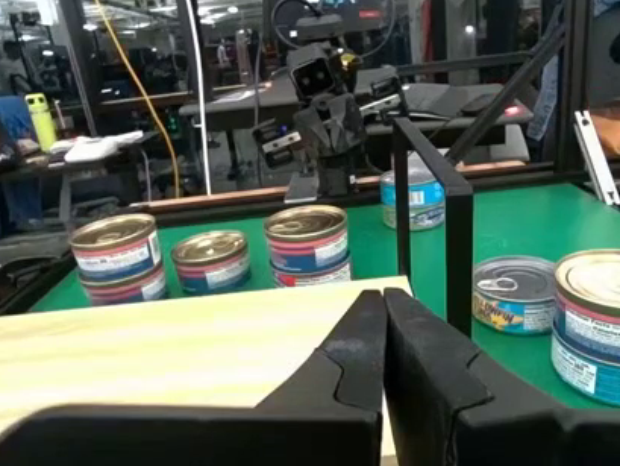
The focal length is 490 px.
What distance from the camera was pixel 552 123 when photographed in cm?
74.0

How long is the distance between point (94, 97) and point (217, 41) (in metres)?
0.89

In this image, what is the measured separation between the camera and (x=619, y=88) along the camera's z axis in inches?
51.15

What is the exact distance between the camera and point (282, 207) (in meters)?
0.76

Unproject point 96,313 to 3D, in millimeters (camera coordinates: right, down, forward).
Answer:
(-183, 69, 434)

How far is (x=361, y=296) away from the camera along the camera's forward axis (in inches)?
3.84

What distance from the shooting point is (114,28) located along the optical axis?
10.766 feet

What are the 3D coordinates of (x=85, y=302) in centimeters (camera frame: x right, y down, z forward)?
(-24.8, 7.7, 55.9)

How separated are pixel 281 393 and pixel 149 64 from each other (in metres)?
3.65

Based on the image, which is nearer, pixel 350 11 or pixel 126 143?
pixel 350 11

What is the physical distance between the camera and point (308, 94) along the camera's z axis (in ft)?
1.88

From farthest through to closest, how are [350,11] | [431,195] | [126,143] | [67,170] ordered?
[126,143] → [67,170] → [350,11] → [431,195]

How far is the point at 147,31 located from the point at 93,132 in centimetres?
76.3

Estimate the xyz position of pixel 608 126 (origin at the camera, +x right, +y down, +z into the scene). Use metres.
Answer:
(0.843, -0.299, 1.324)

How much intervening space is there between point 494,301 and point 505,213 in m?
0.29

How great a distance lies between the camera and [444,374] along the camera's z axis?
0.07 metres

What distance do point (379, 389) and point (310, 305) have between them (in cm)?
33.4

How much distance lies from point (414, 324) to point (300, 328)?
0.28 m

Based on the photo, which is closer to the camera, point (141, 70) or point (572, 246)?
point (572, 246)

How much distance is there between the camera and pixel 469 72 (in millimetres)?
3446

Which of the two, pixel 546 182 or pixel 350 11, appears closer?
pixel 546 182

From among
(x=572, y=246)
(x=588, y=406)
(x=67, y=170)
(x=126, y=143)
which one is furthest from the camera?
(x=126, y=143)

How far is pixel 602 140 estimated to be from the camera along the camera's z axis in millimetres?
1295
